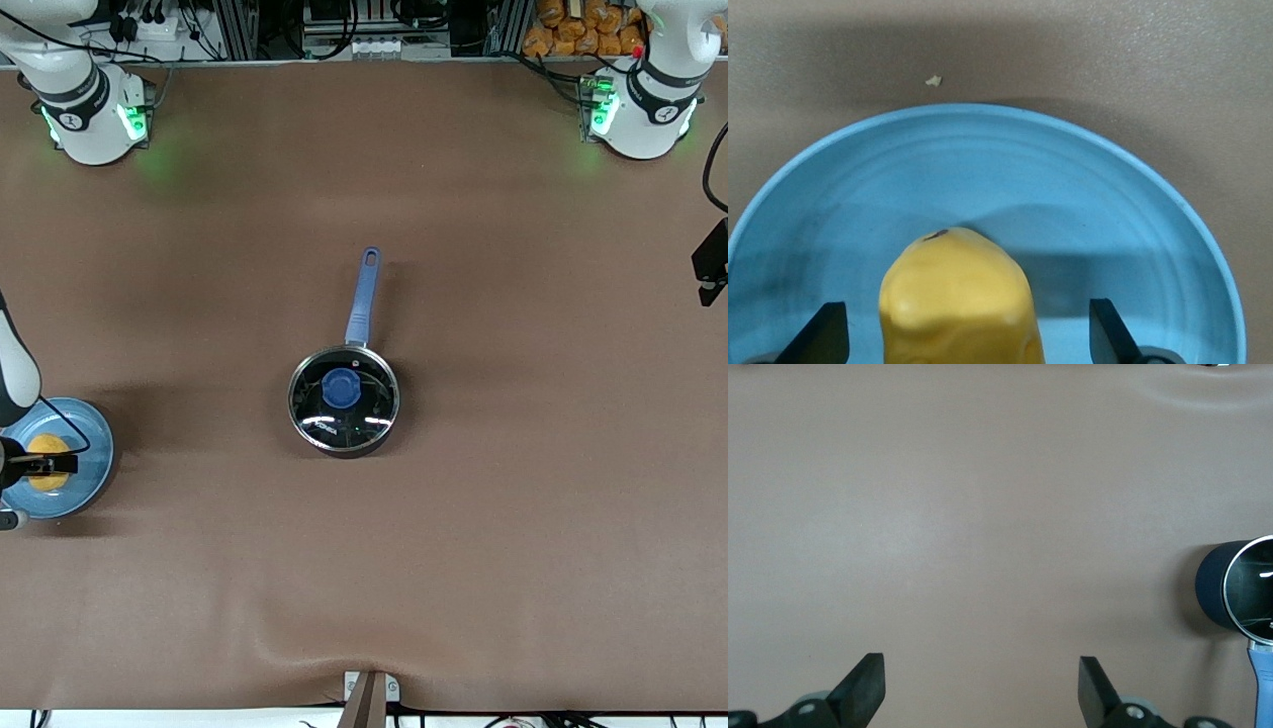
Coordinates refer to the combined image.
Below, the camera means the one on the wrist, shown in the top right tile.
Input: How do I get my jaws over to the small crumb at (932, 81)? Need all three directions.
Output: It needs 13 mm left, 89 mm up and 1 mm forward.
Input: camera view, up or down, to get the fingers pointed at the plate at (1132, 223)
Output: That's a move up.
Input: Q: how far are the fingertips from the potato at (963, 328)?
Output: 33 mm.
